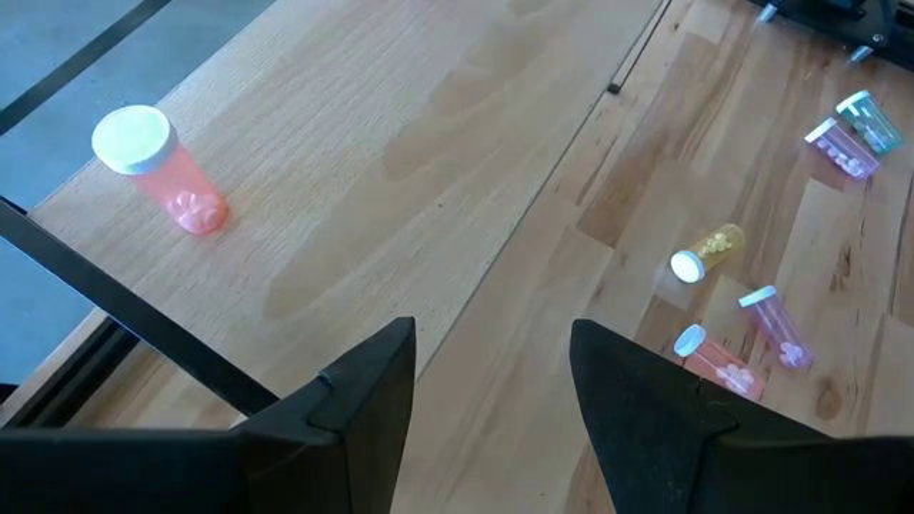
(1) Compared with the pink bottle @ (137,147), which side edge of the frame is the yellow bottle @ (693,261) farther from, right or left?
Solution: Left
(2) If this picture were rotated 90 degrees clockwise, which of the yellow bottle @ (693,261) or the pink bottle @ (137,147) would be further left?
Solution: The yellow bottle
(3) If the yellow bottle @ (693,261) were slid straight toward the pink bottle @ (137,147), would it move right or left across the image?
Solution: Left
(4) Rebuilding this photo as paper cutout layers, should the pink bottle @ (137,147) be placed in front of the yellow bottle @ (693,261)?
Solution: Yes
(5) Suppose a person claims the yellow bottle @ (693,261) is closer to the lens than the pink bottle @ (137,147). Is that person right or wrong?
Solution: Wrong
